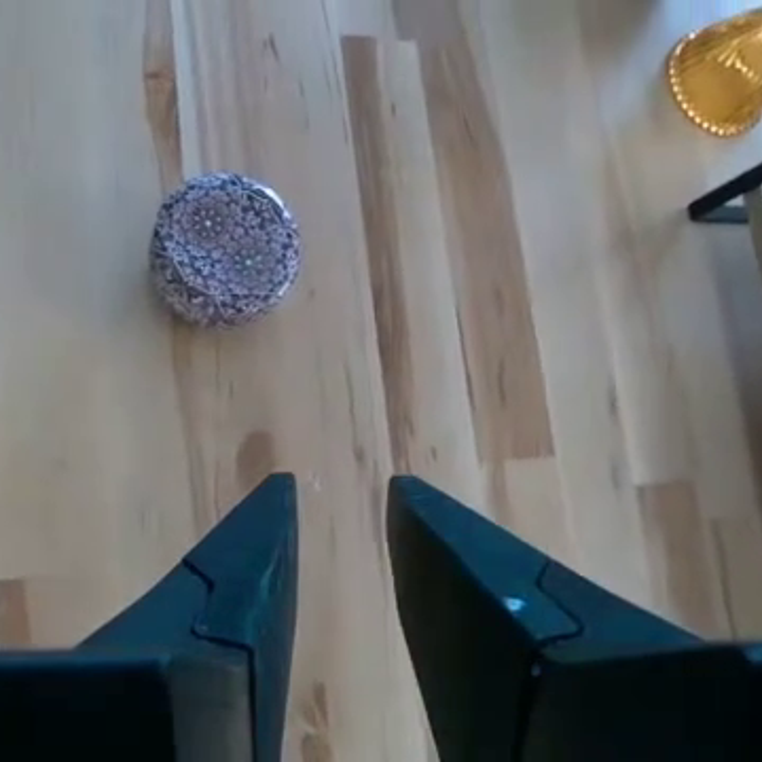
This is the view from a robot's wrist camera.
Question: Would the ribbed amber holder located at [733, 64] remain out ahead of the end effector after it moves 30 inches forward? Write 1 for yes and 0 for no.
Answer: 0

Question: Would the round holder located at [225, 233] remain out ahead of the end effector after it moves 20 inches forward? Write 1 for yes and 0 for no.
Answer: 0

Question: Which way is the ribbed amber holder located at [733, 64] from the gripper, left or right?
Answer: Right

Question: Left or right of the gripper: the round holder located at [225, 233]?
Answer: Left

